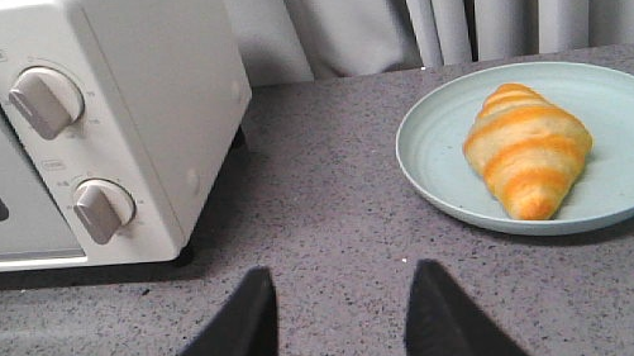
the bread width (real) = 0.079 meters
distance camera to the bread = 0.405 meters
